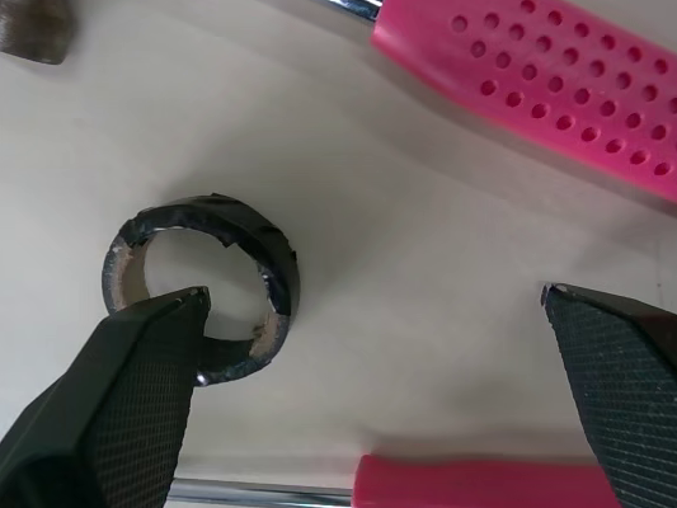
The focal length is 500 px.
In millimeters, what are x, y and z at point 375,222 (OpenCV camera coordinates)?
(8, -7, 108)

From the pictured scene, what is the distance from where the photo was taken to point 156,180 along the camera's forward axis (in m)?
0.111

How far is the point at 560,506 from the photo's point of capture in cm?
10.4

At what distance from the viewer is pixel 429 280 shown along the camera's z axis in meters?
0.110

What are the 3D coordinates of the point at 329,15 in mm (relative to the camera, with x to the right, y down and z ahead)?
(-2, -46, 96)

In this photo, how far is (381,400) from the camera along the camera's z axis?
121 millimetres

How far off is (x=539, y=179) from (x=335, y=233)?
43 mm

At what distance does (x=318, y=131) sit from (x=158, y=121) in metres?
0.035

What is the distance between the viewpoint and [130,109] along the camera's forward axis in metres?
0.107

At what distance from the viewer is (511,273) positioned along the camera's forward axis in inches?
4.22

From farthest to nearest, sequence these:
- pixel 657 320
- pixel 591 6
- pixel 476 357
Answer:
pixel 476 357 → pixel 591 6 → pixel 657 320

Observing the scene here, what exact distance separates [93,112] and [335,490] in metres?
0.105

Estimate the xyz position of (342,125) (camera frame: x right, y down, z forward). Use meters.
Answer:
(0.001, -0.026, 0.103)

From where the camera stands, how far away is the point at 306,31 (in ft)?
0.320

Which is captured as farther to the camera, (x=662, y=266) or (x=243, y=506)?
(x=243, y=506)

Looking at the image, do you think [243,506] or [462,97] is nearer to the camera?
[462,97]

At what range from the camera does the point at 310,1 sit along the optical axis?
96 millimetres

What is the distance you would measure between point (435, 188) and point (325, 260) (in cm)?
2.8

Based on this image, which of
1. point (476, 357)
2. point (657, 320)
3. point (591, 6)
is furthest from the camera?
point (476, 357)

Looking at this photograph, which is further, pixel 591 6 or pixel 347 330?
pixel 347 330

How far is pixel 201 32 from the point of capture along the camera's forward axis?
0.101 m

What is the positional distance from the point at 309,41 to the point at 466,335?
2.78 inches

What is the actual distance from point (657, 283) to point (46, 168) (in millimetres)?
135
